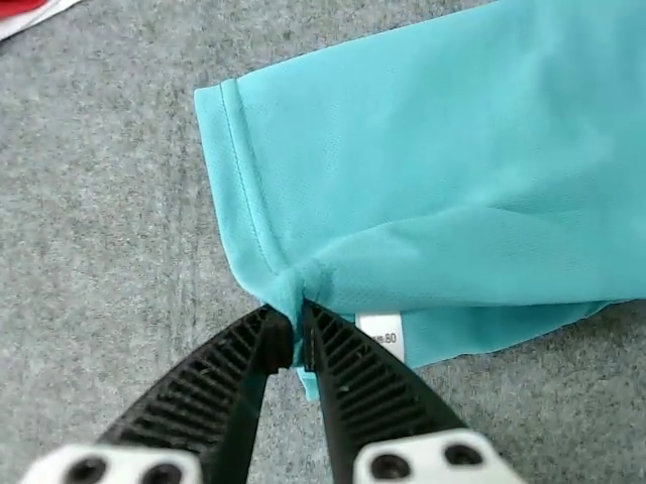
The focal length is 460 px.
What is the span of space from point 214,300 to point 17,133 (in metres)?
0.139

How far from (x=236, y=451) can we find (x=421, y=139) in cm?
14.2

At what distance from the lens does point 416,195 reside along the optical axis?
18.5cm

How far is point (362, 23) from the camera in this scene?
0.765 ft

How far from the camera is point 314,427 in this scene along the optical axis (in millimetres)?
212

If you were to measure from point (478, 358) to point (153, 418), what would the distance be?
0.154m

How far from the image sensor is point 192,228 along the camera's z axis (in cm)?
22.8

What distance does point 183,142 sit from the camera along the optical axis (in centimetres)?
23.3

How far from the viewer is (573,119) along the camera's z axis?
0.590ft

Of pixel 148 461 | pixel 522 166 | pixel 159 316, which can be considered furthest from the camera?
pixel 159 316

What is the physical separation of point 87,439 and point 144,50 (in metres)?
0.198

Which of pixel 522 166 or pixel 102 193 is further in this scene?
pixel 102 193

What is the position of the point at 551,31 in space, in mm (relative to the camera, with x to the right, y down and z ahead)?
(97, -84, 187)

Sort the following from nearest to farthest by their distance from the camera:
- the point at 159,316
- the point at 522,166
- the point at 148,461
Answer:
the point at 148,461 < the point at 522,166 < the point at 159,316

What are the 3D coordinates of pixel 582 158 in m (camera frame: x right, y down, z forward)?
(0.103, -0.030, 0.174)

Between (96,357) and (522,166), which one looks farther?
(96,357)

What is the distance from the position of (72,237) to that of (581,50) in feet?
0.808

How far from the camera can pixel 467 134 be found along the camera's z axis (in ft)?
0.609

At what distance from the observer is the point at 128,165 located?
23.2 cm

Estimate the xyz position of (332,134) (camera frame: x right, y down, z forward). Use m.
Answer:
(0.009, -0.045, 0.198)

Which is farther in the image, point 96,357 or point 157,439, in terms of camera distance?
point 96,357

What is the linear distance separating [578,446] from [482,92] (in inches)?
6.07

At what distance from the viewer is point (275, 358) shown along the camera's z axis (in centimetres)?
12.4
